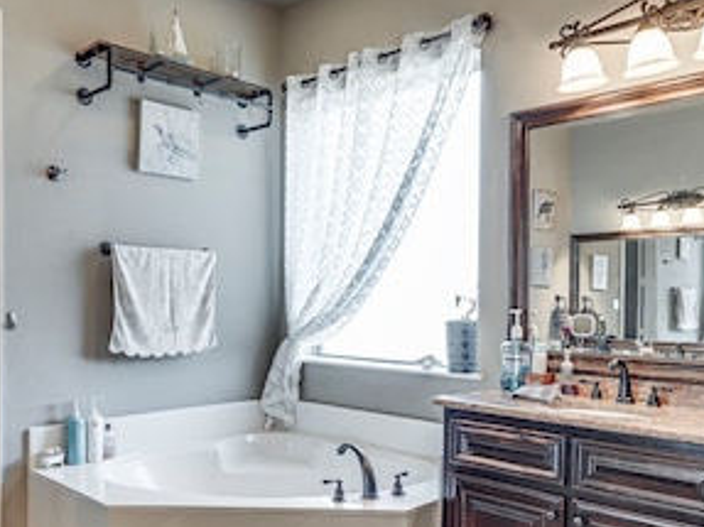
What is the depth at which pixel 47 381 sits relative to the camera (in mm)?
2878

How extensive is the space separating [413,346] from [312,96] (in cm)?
138

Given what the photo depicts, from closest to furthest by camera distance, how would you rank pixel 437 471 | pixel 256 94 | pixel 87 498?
pixel 87 498 < pixel 437 471 < pixel 256 94

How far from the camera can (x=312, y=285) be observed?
3.61 metres

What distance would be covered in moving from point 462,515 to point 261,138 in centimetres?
224

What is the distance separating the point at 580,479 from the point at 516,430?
24 centimetres

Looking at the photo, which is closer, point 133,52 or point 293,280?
point 133,52

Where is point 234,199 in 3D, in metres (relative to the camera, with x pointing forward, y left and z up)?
(3.68, 0.62, 0.33)

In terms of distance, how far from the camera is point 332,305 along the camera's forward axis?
347 cm

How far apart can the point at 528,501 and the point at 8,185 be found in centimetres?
227

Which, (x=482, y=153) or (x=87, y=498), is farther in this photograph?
(x=482, y=153)

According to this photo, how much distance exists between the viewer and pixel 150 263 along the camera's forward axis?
319 cm

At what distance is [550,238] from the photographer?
2853 millimetres

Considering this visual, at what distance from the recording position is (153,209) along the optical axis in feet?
10.8

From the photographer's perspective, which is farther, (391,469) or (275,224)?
(275,224)

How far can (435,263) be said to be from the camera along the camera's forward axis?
3.32 meters

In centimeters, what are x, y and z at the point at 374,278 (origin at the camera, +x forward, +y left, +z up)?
(332, -9, -7)

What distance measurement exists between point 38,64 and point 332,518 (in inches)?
85.1

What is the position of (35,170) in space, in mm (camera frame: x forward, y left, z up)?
(2860, 1320, 385)

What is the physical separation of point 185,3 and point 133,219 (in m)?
1.10

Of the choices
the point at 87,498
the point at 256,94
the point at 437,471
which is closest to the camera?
the point at 87,498

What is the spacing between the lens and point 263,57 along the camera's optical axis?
3.85 metres

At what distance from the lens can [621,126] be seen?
2707mm
